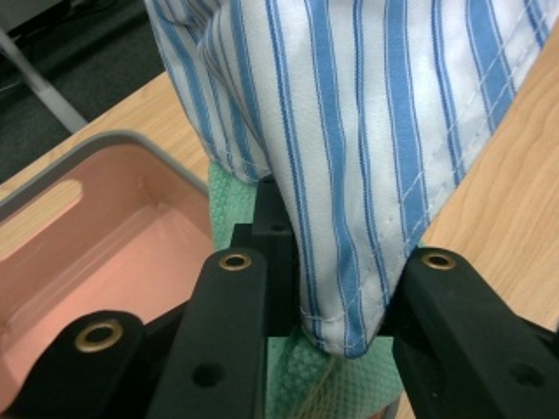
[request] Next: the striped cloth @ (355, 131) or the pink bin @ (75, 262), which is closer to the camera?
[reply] The striped cloth.
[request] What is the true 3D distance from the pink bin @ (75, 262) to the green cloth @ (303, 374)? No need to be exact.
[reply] 30 cm.
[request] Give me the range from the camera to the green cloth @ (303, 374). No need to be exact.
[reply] 9 cm.
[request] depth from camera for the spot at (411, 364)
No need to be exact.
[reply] 8 cm.
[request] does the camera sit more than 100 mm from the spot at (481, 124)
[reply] No.
